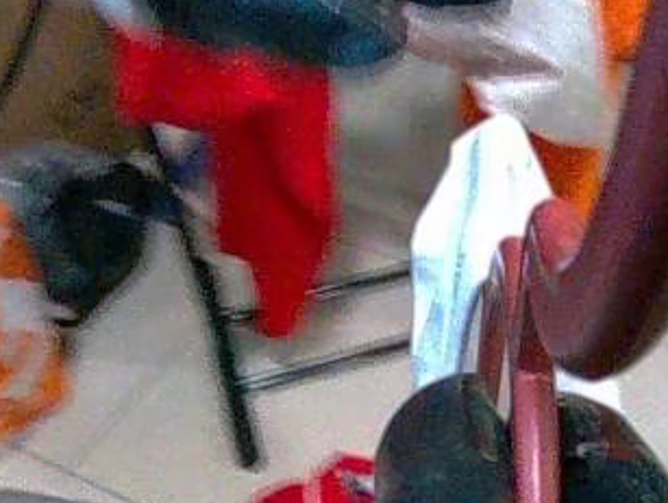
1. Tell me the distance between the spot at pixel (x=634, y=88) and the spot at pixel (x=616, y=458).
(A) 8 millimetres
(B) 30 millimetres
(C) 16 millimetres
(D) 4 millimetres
B
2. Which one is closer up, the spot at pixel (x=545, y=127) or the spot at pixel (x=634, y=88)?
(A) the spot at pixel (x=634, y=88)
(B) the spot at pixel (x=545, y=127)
A
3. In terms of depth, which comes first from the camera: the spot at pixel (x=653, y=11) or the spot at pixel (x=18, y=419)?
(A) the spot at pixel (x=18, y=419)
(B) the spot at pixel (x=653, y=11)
B
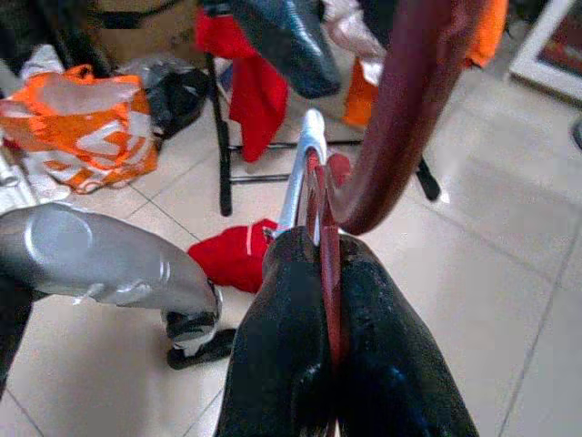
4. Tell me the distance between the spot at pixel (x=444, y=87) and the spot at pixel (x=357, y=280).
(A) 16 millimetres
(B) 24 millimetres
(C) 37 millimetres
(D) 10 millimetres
C
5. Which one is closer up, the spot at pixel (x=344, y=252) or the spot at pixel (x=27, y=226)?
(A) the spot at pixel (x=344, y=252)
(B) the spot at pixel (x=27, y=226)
A
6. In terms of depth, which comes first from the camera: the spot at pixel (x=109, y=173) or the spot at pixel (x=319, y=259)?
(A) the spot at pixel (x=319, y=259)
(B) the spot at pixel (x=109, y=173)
A
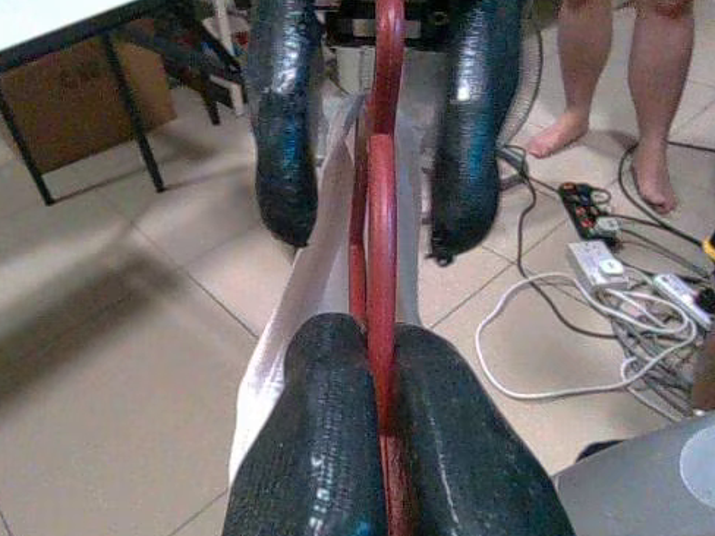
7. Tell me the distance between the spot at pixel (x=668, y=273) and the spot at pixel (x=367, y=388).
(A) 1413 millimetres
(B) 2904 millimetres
A
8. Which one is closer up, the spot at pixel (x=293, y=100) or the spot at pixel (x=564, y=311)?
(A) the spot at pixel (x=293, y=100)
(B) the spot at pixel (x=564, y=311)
A
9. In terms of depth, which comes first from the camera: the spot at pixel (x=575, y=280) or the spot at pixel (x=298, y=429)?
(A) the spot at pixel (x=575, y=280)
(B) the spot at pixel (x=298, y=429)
B
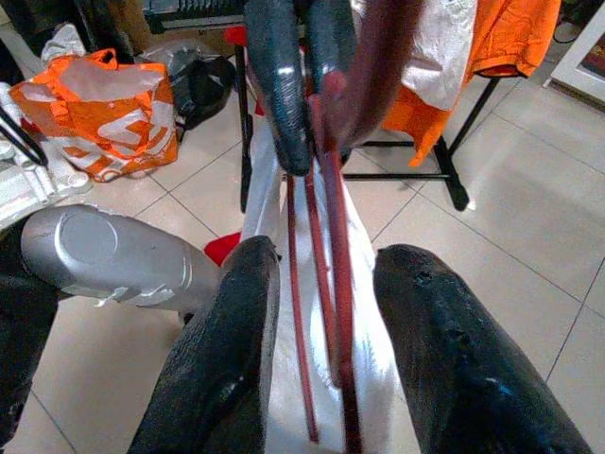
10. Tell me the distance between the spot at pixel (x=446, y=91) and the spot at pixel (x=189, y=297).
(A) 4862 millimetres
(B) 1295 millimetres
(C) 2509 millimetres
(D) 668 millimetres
D
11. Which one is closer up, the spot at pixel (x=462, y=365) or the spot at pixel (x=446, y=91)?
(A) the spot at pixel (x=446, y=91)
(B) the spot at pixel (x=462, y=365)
B
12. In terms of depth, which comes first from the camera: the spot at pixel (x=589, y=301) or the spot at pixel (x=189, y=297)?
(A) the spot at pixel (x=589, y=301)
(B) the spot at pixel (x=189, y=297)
B
